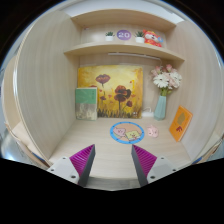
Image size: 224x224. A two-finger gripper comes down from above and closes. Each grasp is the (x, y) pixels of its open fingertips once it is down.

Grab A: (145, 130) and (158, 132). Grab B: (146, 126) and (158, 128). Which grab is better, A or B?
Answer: A

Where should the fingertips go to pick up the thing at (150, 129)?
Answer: [[146, 130], [158, 132]]

